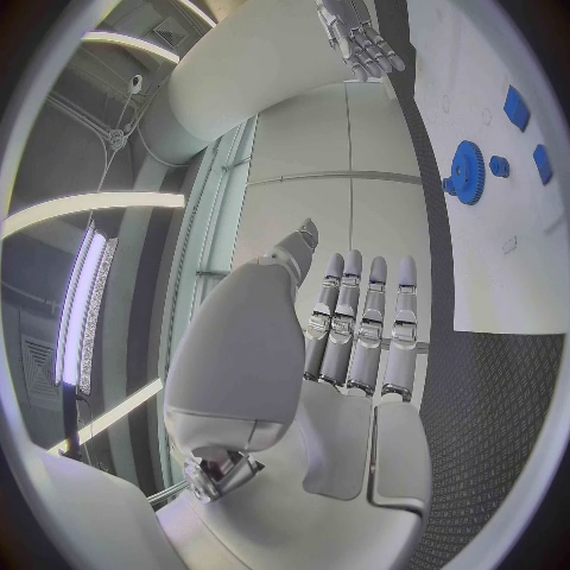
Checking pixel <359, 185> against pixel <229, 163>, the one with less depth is pixel <359, 185>.
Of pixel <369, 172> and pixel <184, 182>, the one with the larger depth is pixel <184, 182>.
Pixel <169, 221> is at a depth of 159 centimetres.
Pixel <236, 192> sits 172 centimetres from the camera.
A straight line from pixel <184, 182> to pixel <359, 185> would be 195 centimetres long.
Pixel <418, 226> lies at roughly 65 centimetres from the camera.
